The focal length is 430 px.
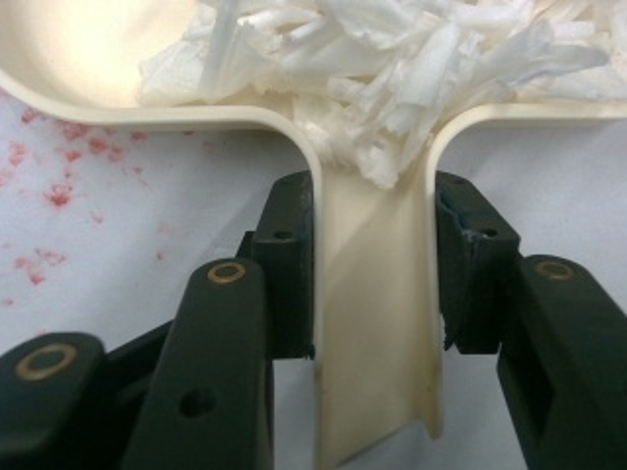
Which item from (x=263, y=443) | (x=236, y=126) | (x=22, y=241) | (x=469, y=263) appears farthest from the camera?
(x=22, y=241)

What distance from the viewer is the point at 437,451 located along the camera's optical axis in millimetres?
107

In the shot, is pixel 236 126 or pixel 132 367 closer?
pixel 132 367

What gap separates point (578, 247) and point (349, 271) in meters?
0.061

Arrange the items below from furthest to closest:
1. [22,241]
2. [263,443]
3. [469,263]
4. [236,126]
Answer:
[22,241] → [236,126] → [469,263] → [263,443]

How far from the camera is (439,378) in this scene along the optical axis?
3.23 inches

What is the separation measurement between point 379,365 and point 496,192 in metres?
0.052

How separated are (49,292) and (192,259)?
0.037 m

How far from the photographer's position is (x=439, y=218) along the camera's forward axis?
0.260ft

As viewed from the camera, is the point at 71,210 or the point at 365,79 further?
the point at 71,210

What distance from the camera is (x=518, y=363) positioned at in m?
0.064

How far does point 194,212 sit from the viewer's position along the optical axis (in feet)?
0.356

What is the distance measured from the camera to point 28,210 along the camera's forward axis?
11.1 centimetres

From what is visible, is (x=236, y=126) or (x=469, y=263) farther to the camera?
(x=236, y=126)

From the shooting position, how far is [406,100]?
0.259ft

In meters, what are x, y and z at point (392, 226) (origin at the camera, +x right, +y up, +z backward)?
(0.017, 0.002, -0.090)

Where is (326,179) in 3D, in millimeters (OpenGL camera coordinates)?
(3, 12, -91)

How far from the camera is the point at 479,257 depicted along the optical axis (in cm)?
6.6

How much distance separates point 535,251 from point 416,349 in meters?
0.042

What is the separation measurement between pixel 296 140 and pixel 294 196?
0.011 meters

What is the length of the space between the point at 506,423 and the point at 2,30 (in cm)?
14.6

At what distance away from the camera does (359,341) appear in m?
0.090

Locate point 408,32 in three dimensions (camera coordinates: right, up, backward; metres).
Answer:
(0.018, 0.039, -0.079)
